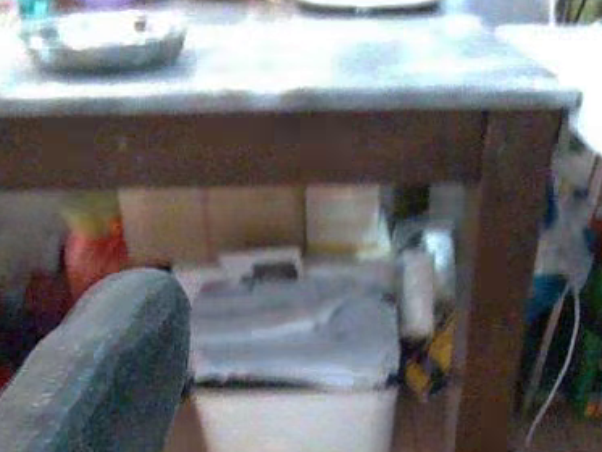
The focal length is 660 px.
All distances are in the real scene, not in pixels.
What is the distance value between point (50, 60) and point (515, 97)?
394 mm

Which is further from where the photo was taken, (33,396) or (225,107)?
(225,107)

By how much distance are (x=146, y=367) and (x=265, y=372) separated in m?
0.887

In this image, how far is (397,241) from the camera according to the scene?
46.38 inches

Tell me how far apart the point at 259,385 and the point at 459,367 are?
35.9 centimetres

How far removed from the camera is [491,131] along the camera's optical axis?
555 millimetres

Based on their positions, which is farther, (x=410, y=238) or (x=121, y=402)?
(x=410, y=238)

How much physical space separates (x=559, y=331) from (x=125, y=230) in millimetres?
745

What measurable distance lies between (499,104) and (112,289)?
49.5 cm

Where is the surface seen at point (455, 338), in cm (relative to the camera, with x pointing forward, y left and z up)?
(72.1, -17.5, -12.7)

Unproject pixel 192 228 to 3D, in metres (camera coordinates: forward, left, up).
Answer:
(1.122, 0.180, -0.005)

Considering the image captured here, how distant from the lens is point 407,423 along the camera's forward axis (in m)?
1.175

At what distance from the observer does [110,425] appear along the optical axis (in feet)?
0.233

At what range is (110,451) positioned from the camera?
0.233ft

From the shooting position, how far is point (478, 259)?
62.2cm

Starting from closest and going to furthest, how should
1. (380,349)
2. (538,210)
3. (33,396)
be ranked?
(33,396) → (538,210) → (380,349)

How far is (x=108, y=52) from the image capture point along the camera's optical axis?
1.887 feet

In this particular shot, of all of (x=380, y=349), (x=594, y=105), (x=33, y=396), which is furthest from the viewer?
(x=380, y=349)

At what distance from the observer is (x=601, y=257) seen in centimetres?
99.1

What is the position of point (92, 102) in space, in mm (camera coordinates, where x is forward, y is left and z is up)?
(543, 165, 98)

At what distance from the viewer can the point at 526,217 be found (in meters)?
0.596

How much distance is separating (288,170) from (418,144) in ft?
0.382

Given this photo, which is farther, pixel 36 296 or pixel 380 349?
pixel 36 296
